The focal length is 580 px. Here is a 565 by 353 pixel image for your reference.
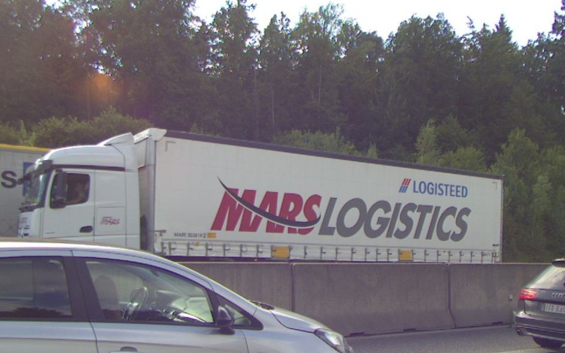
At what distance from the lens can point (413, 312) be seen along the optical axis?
10.4 m

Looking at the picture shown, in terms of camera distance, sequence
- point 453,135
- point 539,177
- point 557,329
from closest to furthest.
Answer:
point 557,329
point 539,177
point 453,135

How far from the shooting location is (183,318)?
12.2 feet

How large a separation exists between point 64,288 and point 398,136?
7719 cm

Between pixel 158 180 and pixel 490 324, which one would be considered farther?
pixel 158 180

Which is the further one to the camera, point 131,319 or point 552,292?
point 552,292

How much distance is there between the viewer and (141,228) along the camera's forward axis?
47.5ft

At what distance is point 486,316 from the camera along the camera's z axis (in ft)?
36.9

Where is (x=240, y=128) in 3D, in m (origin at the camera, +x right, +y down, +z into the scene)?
(-5.03, -5.33, 68.90)

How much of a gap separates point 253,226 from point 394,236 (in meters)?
5.33

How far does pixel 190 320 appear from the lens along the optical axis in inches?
147

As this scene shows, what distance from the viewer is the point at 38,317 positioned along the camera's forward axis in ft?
10.8

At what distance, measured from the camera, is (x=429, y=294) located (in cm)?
1067

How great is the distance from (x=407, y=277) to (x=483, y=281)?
2053mm

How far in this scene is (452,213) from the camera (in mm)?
20580

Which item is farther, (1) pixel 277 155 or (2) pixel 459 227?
(2) pixel 459 227

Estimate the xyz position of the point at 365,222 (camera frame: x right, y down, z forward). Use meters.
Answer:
(2.62, 1.41, 18.43)

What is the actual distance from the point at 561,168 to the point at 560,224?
39.6ft

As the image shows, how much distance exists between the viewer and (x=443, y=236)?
66.7 ft

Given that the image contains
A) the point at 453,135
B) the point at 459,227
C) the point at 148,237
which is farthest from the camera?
the point at 453,135

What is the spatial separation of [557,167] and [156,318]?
60.1 meters

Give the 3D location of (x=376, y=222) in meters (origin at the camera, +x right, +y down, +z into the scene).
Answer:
(3.01, 1.44, 18.72)

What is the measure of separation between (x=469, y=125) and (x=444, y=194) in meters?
54.9
